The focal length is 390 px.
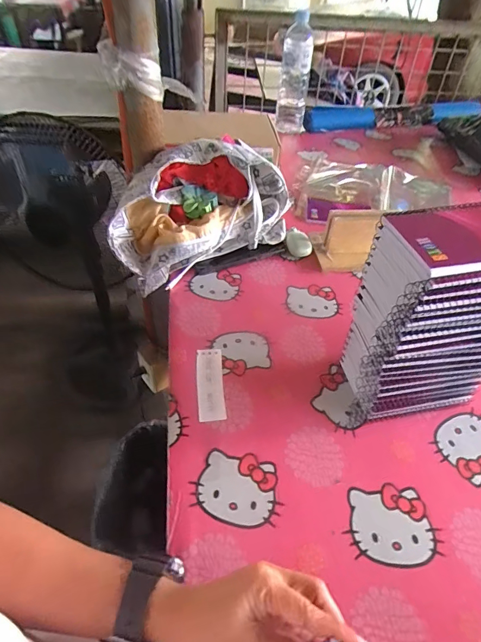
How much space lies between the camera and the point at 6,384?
1530mm

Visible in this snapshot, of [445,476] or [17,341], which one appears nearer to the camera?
[445,476]

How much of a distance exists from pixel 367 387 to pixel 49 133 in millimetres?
1425

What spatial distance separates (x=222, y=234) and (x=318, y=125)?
650mm

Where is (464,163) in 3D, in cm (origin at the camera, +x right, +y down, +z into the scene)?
(56.7, -39.7, 98.4)

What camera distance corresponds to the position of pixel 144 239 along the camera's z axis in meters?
0.641

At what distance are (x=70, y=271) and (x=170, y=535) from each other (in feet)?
3.669

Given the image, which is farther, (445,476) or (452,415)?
(452,415)

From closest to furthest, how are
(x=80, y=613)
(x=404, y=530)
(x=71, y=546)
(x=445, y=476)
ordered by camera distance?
(x=80, y=613)
(x=71, y=546)
(x=404, y=530)
(x=445, y=476)

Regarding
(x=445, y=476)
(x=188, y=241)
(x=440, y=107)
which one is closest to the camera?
(x=445, y=476)

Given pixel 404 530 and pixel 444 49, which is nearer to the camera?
pixel 404 530

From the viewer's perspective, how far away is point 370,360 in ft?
1.273

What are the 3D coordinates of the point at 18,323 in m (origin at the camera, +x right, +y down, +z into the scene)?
(-0.964, 0.013, 1.691)

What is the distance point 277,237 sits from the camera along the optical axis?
2.234 feet

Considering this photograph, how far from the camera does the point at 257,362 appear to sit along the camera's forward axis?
0.517 metres

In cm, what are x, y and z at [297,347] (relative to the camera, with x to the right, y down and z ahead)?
(7.9, 3.7, 53.5)

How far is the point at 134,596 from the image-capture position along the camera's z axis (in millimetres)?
289

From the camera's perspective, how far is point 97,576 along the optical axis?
298 mm

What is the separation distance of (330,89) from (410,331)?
1.222m

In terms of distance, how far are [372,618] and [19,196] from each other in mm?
2030

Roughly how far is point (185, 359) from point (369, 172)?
695 mm

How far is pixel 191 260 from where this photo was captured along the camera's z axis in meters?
0.627

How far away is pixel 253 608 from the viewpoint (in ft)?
0.899
